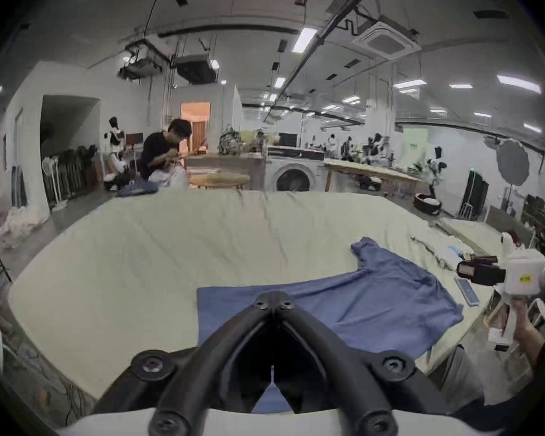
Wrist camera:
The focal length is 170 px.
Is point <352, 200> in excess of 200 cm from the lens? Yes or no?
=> no
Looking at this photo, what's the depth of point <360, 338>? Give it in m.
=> 0.271 m
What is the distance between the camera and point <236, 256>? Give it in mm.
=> 499 mm
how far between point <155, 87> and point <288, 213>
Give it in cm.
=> 683.4 cm
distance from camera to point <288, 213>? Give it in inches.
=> 32.3 in
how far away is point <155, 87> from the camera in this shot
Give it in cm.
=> 396.8 cm
